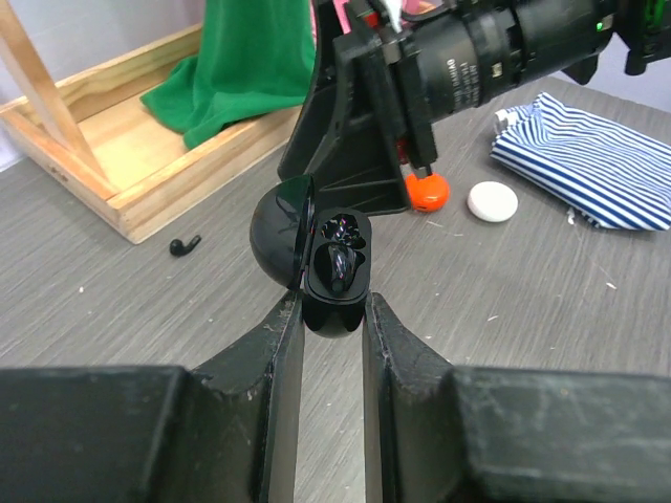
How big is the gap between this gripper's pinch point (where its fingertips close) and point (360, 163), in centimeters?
10.5

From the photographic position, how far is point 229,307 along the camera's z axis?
35.2 cm

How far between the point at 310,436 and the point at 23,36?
0.38 m

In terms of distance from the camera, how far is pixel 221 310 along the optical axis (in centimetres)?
35.1

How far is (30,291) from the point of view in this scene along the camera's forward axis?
14.06 inches

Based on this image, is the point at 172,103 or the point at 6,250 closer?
the point at 6,250

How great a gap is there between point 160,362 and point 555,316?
0.33 m

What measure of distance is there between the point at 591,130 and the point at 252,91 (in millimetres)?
407

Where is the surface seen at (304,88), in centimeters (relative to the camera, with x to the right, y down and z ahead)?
(-3.2, -17.0, 42.3)

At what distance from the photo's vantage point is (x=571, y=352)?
33.3cm

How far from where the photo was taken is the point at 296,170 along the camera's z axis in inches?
11.52

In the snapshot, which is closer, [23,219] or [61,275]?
[61,275]

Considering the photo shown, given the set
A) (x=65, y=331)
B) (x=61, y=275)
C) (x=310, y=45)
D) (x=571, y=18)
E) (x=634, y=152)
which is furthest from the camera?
(x=634, y=152)

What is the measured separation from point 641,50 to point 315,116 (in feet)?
0.58

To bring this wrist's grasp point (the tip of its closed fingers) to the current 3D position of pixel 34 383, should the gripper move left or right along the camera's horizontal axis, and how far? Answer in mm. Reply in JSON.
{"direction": "left", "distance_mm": 23}

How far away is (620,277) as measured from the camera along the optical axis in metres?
0.38

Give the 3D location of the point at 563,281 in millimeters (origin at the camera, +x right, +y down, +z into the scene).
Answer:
(211, 26, 377)

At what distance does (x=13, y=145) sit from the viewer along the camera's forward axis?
46.7 cm

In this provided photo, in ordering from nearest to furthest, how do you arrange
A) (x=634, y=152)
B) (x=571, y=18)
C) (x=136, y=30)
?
(x=571, y=18)
(x=634, y=152)
(x=136, y=30)

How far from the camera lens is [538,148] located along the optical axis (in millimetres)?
462

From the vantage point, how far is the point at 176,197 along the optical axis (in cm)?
40.0

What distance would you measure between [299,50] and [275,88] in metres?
0.06

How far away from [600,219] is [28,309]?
541mm

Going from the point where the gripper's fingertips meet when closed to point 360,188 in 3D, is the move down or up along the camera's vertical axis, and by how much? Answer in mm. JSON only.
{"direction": "up", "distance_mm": 55}

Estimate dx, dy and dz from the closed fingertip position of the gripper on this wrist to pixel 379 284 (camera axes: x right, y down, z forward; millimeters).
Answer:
(41, 12, 221)

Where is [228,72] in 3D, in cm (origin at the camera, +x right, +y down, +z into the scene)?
(-13.0, -21.7, 49.3)

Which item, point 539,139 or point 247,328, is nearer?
point 247,328
